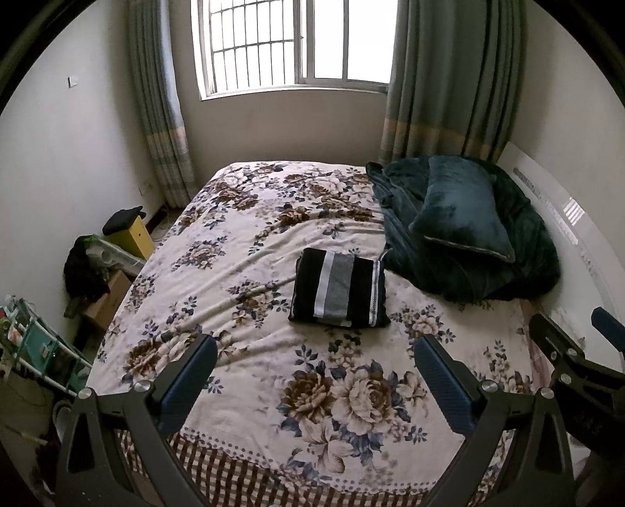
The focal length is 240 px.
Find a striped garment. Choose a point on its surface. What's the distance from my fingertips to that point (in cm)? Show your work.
Where the fingertips would meet: pixel (316, 329), depth ≈ 13.1 cm
Striped garment: pixel (339, 289), depth ≈ 79.0 cm
Ahead = object depth − fingertip depth = 79.0 − 13.1 = 65.9 cm
Right of the fingertips ≈ 7.6 cm
Down from the fingertips ≈ 4.0 cm
Total distance = √(ahead² + right² + down²) = √(65.9² + 7.6² + 4.0²) = 66.5 cm
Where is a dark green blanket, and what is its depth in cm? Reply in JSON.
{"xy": [454, 273], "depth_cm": 74.5}
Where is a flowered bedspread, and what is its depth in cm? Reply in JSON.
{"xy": [304, 414], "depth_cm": 52.6}
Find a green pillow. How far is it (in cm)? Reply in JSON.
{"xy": [459, 211], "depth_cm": 77.5}
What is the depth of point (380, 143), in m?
1.53
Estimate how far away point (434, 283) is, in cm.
79.3
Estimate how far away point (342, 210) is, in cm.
112.2
